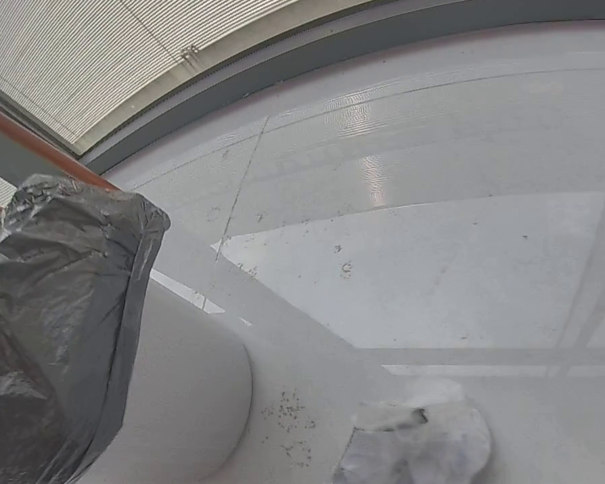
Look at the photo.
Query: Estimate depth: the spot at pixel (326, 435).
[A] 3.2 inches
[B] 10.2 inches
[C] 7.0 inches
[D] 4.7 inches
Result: B
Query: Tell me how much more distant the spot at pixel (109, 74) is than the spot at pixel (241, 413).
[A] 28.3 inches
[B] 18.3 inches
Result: B
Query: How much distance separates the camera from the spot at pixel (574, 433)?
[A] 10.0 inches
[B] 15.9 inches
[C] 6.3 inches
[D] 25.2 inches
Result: C
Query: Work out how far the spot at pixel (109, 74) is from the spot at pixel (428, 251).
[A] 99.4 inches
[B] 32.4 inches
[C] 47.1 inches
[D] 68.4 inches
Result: B
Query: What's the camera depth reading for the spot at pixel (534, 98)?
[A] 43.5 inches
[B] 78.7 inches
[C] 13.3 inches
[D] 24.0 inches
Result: C
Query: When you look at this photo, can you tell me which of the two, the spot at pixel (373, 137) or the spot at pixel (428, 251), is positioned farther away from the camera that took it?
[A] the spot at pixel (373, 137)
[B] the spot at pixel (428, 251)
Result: A
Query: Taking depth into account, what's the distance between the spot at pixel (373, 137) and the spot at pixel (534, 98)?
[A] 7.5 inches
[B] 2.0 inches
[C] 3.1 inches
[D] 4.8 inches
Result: A
